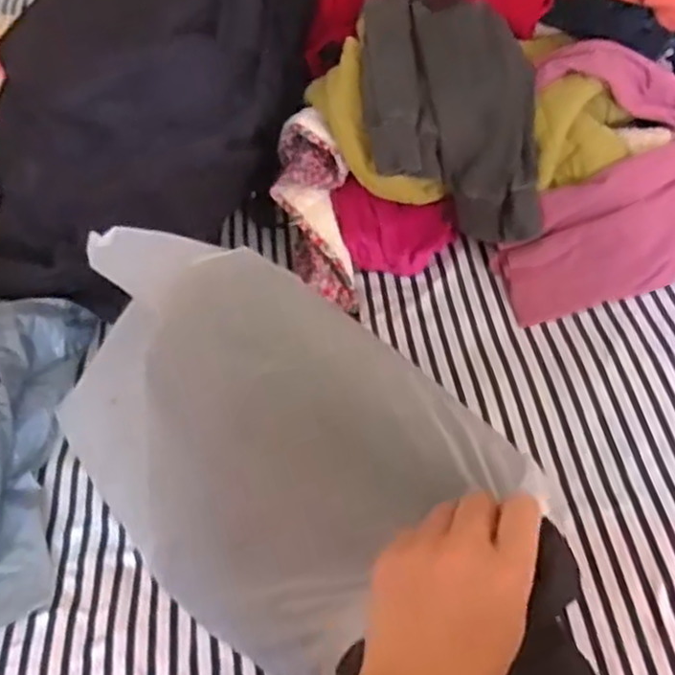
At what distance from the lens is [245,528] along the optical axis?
1.814 ft

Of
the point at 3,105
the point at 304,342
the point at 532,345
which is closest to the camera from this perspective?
the point at 304,342

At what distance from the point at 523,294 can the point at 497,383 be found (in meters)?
0.128

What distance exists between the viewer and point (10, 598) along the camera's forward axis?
0.706 metres

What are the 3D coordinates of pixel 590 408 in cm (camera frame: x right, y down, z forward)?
(26.7, 7.5, 76.7)

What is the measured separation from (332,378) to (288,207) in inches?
15.06

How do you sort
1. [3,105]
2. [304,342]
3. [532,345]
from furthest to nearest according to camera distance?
[3,105] > [532,345] > [304,342]

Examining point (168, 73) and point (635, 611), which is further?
point (168, 73)

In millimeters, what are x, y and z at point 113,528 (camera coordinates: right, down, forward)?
(-226, 193, 750)

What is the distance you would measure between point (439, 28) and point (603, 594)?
0.655 m

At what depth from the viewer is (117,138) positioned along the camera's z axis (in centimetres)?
86.2

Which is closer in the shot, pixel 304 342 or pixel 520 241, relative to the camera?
pixel 304 342

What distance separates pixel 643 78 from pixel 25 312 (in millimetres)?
772

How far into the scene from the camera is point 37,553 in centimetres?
73.2

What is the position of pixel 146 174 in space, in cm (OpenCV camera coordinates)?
(-22.6, -19.2, 87.2)

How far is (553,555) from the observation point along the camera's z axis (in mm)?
468

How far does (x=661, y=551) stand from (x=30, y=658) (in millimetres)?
579

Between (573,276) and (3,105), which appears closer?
(573,276)

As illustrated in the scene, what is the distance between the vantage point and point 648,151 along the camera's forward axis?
0.832 m

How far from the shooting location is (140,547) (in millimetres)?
721

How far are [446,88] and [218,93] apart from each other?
262mm

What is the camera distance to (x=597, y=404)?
76.9 cm

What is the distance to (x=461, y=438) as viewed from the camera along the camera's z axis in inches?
19.78
